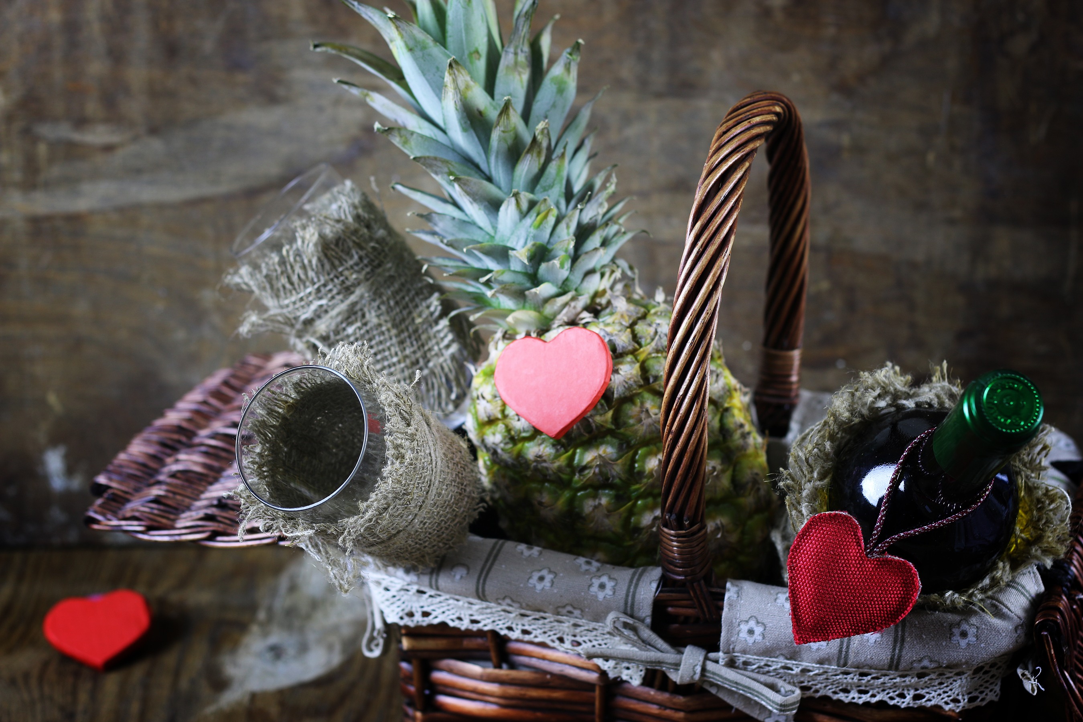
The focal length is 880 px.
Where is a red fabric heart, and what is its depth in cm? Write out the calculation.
Position in the image: (844, 583)
Endpoints: (789, 549), (902, 617)
Apparent size = √((902 - 789)² + (617 - 549)²) = 132 px
Real size ≈ 4.8 cm
Depth = focal length · real size / apparent size = 880 · 4.8 / 132 = 32.0 cm
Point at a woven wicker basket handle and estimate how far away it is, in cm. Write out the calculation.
Position in the image: (704, 313)
Endpoints: (700, 612), (773, 96)
Apparent size = √((773 - 700)² + (612 - 96)²) = 521 px
Real size ≈ 20.0 cm
Depth = focal length · real size / apparent size = 880 · 20.0 / 521 = 33.8 cm
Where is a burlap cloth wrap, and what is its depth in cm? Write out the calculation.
Position in the image: (928, 394)
Endpoints: (809, 429), (1067, 537)
Apparent size = √((1067 - 809)² + (537 - 429)²) = 280 px
Real size ≈ 11.2 cm
Depth = focal length · real size / apparent size = 880 · 11.2 / 280 = 35.2 cm
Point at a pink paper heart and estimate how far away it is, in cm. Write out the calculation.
Position in the image: (554, 378)
Endpoints: (500, 397), (612, 356)
Apparent size = √((612 - 500)² + (397 - 356)²) = 119 px
Real size ≈ 5.0 cm
Depth = focal length · real size / apparent size = 880 · 5.0 / 119 = 37.0 cm
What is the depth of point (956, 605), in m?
0.336
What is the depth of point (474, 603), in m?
0.385
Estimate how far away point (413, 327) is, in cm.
48.5
